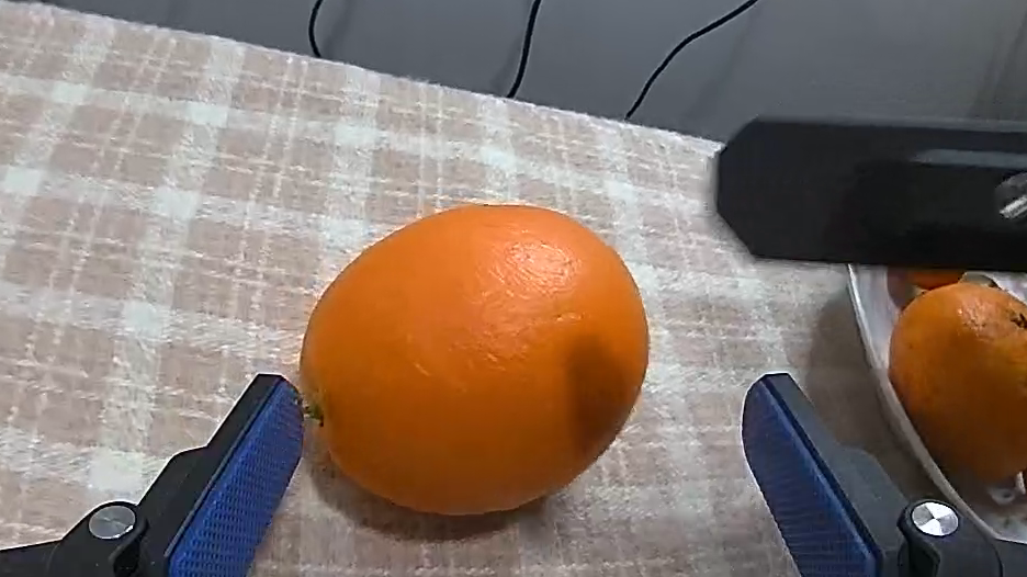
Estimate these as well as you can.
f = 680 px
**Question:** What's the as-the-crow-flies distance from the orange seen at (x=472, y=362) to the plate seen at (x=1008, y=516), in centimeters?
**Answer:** 21.9

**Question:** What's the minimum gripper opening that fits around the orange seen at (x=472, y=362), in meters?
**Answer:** 0.068

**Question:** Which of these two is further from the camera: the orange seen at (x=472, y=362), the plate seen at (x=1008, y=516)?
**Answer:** plate

